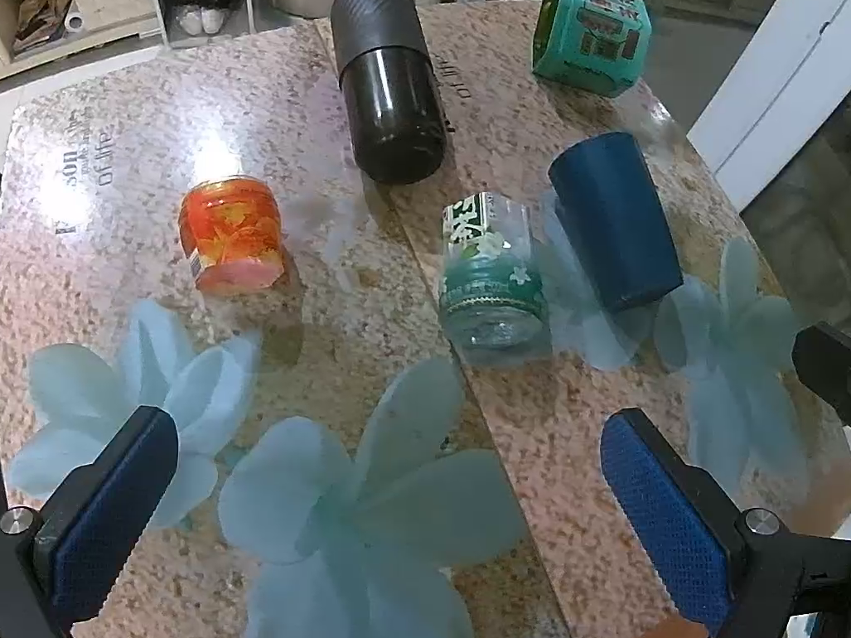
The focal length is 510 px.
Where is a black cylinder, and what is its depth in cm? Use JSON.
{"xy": [387, 80], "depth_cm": 34.4}
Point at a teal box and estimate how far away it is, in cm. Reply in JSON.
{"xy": [594, 31], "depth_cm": 39.0}
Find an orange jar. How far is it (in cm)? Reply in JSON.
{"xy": [225, 219], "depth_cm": 28.4}
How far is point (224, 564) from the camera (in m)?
0.249
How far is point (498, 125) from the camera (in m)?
0.427
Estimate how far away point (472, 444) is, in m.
0.300
